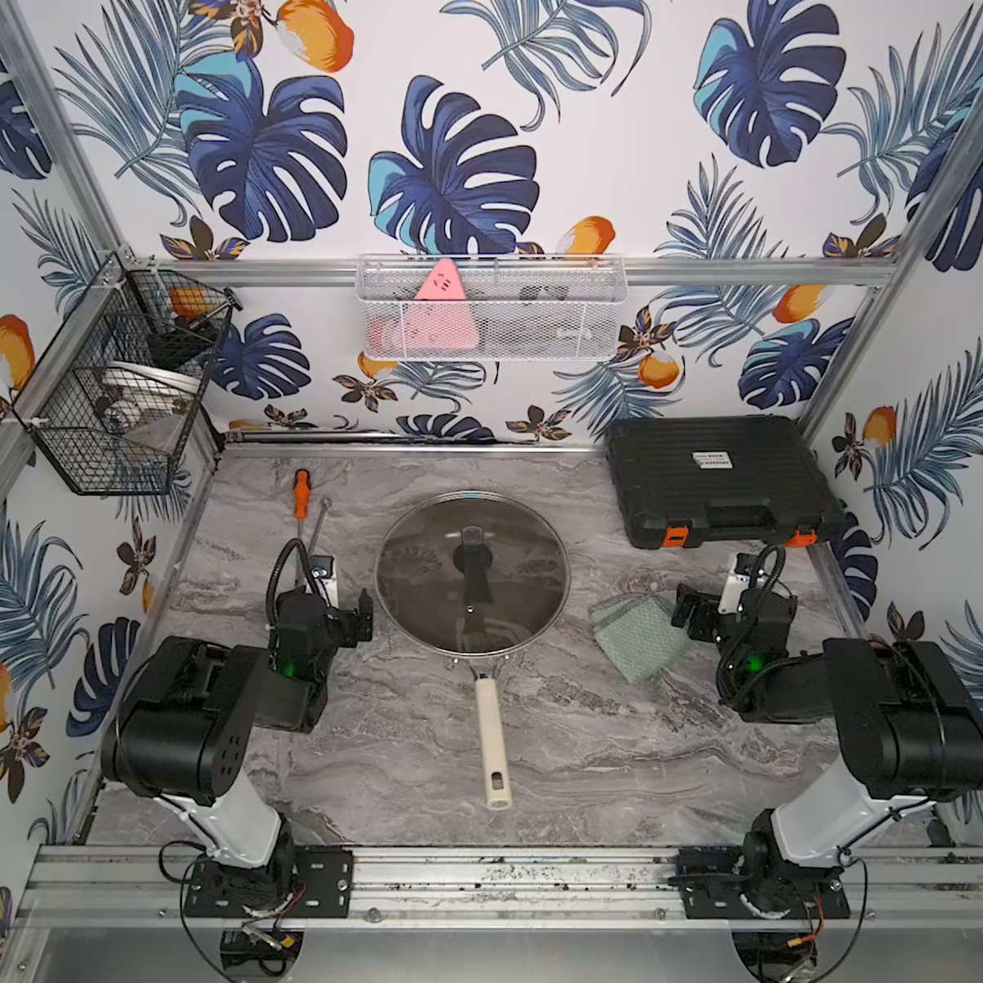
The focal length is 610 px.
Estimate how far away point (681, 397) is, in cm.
117.9
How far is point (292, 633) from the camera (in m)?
0.737
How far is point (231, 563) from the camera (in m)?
1.072
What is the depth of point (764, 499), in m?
1.053
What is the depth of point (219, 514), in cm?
114.2
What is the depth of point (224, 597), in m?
1.025
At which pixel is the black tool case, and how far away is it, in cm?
(736, 474), 111.0 cm
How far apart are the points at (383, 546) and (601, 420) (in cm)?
53.1
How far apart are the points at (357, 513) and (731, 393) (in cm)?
75.1
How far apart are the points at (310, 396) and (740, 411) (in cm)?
84.2
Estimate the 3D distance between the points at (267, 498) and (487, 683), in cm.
58.5
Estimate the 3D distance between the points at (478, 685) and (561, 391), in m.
0.599
